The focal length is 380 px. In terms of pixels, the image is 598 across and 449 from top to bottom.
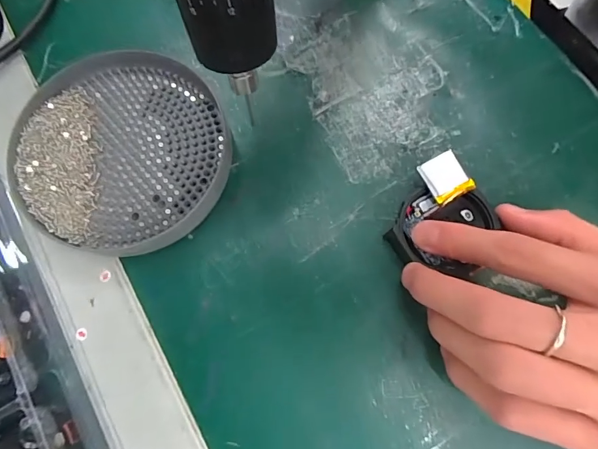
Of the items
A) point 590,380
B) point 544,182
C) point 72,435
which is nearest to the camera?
point 590,380

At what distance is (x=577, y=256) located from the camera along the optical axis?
0.477 feet

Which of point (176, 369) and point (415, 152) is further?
point (415, 152)

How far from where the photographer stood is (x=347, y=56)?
22.8 centimetres

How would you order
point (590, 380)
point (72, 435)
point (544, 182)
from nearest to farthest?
point (590, 380)
point (72, 435)
point (544, 182)

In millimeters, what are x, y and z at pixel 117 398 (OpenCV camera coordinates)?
(-89, 85, 185)

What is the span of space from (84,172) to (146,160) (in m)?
0.034

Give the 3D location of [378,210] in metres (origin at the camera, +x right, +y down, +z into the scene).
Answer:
(0.043, -0.008, 0.205)

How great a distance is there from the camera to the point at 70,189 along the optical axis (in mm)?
199

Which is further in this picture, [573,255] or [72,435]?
[72,435]

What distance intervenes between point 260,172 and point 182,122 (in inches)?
2.08

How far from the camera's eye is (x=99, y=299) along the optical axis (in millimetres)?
196

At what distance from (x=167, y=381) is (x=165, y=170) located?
108 mm

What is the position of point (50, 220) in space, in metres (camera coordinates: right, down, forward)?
(-0.127, -0.002, 0.193)

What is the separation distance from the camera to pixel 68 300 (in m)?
0.197

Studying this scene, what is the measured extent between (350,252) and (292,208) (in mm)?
39

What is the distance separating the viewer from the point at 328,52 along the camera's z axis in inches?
9.03

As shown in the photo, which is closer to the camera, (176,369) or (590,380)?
(590,380)

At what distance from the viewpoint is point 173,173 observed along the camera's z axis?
0.204m

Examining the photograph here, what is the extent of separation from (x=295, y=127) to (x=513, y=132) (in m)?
0.121

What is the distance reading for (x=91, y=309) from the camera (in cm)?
19.5

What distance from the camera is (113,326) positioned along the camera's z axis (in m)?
0.192

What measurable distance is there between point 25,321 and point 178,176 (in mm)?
108
